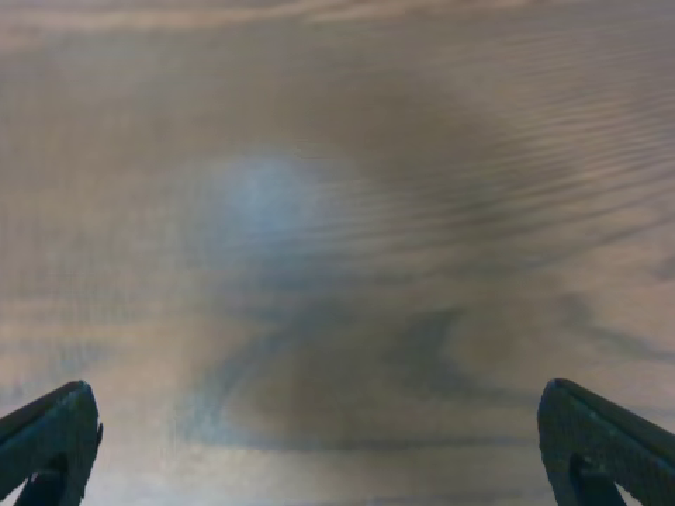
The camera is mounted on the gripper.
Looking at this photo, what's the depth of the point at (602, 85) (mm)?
266 mm
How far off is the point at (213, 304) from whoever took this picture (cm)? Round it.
20 cm
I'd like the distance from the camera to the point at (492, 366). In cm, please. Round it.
20 cm
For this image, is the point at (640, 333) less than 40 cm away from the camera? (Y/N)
Y
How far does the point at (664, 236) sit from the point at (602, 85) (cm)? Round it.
9 cm
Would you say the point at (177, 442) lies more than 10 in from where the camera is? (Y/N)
N
